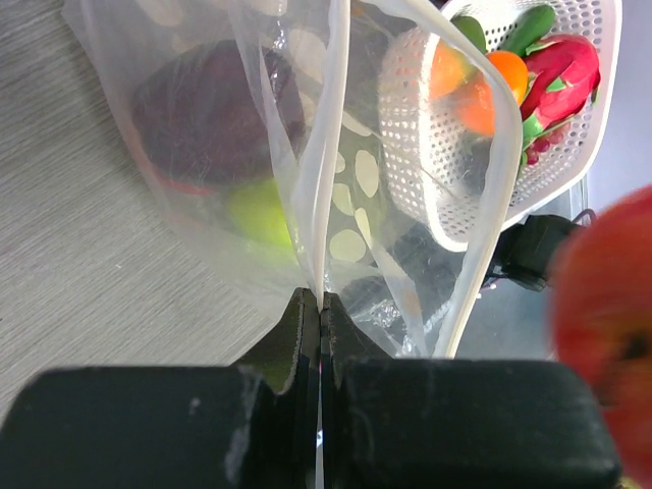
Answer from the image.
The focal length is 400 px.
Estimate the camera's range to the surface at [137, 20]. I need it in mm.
270 millimeters

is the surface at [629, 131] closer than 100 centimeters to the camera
yep

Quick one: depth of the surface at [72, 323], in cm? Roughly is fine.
30 centimeters

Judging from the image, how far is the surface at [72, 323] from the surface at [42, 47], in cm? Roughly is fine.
19 centimeters

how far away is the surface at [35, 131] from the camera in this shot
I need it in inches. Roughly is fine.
10 inches

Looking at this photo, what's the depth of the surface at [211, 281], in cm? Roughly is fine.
36 centimeters

